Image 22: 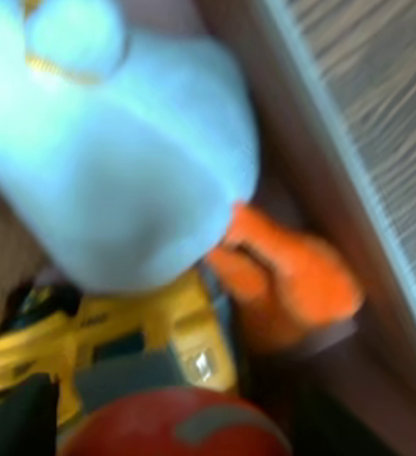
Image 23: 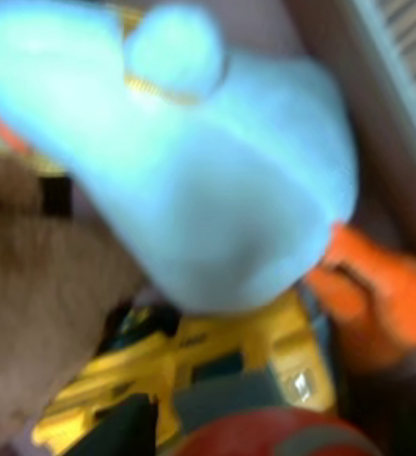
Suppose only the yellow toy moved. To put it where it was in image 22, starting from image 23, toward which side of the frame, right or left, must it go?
left

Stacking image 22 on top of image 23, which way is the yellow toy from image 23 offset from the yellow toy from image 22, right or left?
right

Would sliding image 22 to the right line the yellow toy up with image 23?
yes

